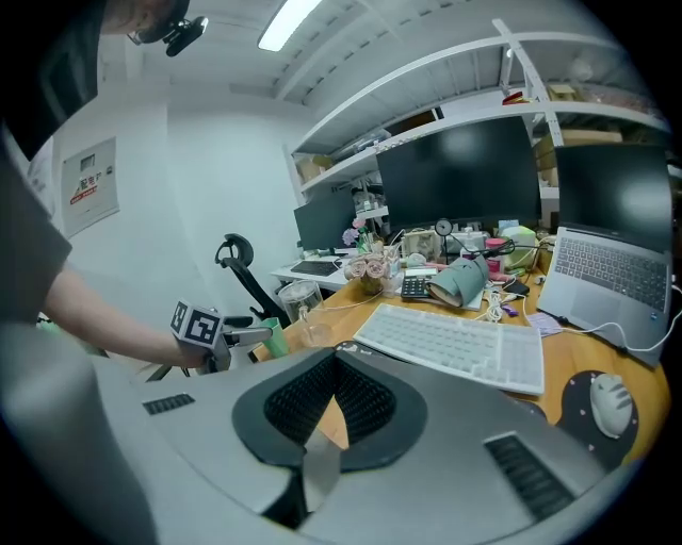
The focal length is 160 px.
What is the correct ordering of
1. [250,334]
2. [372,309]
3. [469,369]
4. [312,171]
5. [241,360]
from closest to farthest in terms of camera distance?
[469,369] < [250,334] < [372,309] < [241,360] < [312,171]

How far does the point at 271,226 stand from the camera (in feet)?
4.541

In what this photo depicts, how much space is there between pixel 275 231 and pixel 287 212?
0.768 ft

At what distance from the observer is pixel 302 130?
151.2 cm

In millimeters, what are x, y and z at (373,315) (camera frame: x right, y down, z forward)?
(97, 118, 410)

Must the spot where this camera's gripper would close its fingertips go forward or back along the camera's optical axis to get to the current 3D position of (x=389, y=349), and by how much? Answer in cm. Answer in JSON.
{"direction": "forward", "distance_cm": 19.2}

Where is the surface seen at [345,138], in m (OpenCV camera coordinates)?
(0.091, -1.360, 1.369)

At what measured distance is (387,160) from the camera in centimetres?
59.3

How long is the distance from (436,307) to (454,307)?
50 millimetres

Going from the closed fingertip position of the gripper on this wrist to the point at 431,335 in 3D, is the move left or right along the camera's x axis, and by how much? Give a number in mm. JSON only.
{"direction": "right", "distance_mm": 198}

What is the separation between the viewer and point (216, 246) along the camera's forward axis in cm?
108.1

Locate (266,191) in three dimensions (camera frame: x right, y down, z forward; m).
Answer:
(-0.650, -0.746, 1.331)

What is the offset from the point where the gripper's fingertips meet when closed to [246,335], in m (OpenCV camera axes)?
(-0.175, 0.078, 0.180)

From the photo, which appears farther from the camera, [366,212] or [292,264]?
[292,264]

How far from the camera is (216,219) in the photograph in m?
1.063

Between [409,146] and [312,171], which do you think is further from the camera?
[312,171]

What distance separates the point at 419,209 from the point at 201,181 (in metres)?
1.510

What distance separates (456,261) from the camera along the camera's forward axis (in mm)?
446

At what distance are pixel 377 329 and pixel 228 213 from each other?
138.2 cm

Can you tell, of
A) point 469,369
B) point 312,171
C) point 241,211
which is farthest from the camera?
point 312,171

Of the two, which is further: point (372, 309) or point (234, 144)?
point (234, 144)

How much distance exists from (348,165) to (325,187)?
747mm

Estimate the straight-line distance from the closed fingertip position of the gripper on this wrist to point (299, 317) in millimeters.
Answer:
279

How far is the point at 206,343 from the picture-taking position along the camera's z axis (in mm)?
210

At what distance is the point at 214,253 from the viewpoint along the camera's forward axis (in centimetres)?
107.1

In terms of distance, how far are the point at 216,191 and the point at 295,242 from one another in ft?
2.762

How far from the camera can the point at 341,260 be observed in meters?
1.064
